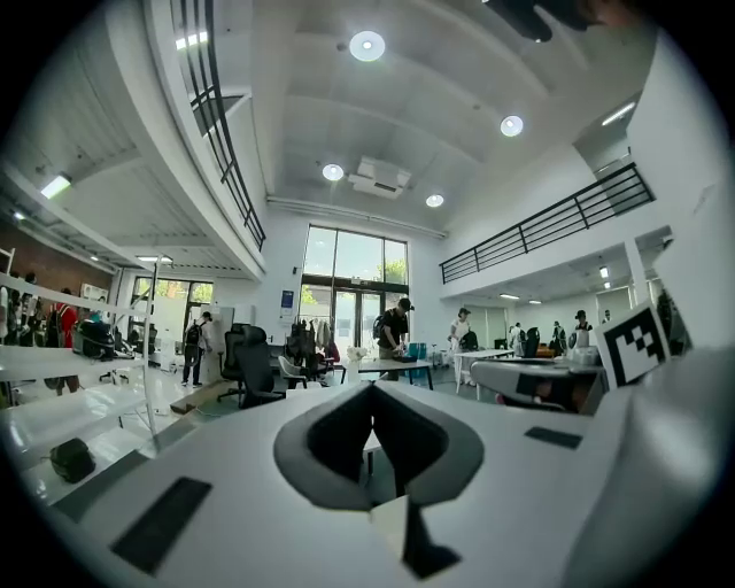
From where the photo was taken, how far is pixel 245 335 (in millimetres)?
1239

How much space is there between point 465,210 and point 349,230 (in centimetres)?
366.4

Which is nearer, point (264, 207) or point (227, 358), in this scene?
point (227, 358)

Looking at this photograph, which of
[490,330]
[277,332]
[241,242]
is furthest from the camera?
[490,330]

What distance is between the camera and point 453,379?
3.483 meters

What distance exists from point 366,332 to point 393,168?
4.265 metres

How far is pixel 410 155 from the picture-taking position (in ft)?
11.921

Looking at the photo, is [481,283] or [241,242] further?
[481,283]

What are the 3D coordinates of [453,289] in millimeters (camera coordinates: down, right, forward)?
(-198, 2547, 4858)

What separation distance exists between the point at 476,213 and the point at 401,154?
8.677 ft

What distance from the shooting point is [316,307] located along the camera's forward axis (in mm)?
4363

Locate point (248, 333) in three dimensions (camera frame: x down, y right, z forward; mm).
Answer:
(314, -1007, 1278)

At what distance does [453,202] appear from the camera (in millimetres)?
5070

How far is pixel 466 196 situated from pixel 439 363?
5.095 meters

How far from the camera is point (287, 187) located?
4.311 metres

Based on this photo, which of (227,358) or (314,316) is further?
(314,316)

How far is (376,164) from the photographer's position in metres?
3.476

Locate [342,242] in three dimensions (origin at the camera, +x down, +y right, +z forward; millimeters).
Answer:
(-1605, -746, 4991)

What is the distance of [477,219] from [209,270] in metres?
7.289

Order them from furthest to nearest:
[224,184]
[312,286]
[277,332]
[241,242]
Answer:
[312,286], [277,332], [241,242], [224,184]

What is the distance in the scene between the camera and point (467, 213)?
14.893ft

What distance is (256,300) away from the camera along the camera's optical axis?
12.273 ft

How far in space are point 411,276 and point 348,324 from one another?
2.363 m
